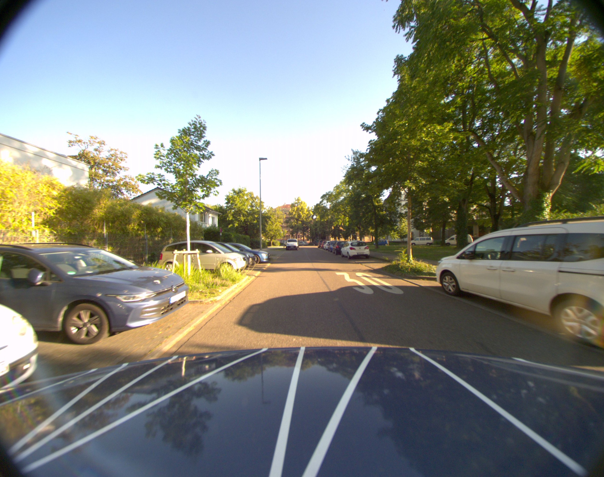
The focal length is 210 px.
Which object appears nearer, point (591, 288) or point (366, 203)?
point (591, 288)

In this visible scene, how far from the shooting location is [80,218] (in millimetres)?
8554

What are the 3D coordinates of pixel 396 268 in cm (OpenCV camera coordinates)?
(436, 128, 996)

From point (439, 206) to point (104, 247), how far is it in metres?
31.5

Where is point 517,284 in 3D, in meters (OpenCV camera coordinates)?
(3.92, 0.79, 3.89)

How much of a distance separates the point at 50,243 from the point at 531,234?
13926mm

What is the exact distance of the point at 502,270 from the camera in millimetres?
4210

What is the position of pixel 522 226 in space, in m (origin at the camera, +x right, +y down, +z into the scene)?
(13.18, -0.87, 12.77)

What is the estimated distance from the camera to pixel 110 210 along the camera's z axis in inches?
390

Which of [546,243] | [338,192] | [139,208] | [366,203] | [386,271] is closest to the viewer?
[546,243]

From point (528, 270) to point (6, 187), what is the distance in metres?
13.6

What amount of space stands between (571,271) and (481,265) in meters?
1.61

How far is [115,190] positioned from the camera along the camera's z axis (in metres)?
33.3

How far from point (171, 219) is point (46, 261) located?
11211mm

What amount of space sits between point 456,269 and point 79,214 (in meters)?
13.2

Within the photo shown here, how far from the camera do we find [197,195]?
7732mm

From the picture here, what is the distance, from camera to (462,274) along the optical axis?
5.29 meters

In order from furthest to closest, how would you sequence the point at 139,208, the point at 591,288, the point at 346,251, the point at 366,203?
the point at 366,203
the point at 346,251
the point at 139,208
the point at 591,288

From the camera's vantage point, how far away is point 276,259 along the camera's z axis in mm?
18475

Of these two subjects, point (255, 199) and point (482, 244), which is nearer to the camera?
point (482, 244)

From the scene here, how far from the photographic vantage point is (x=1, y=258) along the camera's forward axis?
3.34 meters

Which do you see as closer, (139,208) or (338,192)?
(139,208)

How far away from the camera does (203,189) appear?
694 cm
